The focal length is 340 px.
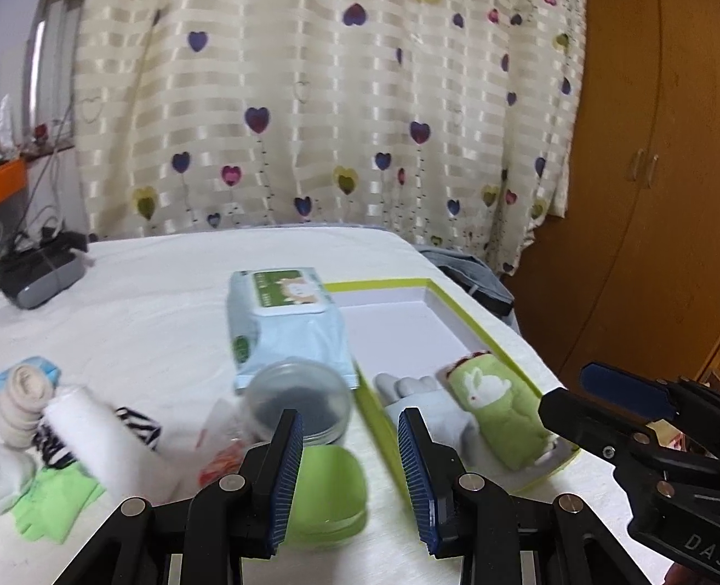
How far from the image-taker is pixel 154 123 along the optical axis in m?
0.526

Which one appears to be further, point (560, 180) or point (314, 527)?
point (560, 180)

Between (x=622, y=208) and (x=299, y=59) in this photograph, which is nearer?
(x=299, y=59)

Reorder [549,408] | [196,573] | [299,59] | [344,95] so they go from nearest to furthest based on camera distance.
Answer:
[196,573], [549,408], [299,59], [344,95]

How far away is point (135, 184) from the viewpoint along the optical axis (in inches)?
22.02

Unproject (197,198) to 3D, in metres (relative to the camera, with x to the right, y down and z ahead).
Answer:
(-0.346, -0.213, 0.652)

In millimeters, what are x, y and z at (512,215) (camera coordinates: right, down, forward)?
(481, -253, 976)

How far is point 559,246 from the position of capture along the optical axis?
3.129 feet

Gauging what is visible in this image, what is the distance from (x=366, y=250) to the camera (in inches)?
22.24

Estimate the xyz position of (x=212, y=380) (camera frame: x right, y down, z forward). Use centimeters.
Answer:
(-13.2, 7.7, 27.3)

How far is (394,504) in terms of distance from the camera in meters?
0.198

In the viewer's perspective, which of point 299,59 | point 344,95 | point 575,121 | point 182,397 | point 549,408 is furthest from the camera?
point 575,121

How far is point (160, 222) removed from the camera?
24.57 inches

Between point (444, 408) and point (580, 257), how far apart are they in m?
0.940

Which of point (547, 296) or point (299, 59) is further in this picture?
point (547, 296)

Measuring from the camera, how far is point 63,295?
0.340 meters

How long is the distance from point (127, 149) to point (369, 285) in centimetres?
56.9

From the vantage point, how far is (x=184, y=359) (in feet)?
0.950

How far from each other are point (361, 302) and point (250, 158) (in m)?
0.507

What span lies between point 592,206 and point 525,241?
0.872 feet

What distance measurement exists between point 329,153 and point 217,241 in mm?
375

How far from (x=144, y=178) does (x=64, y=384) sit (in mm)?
495

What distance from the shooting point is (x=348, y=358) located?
0.265 meters
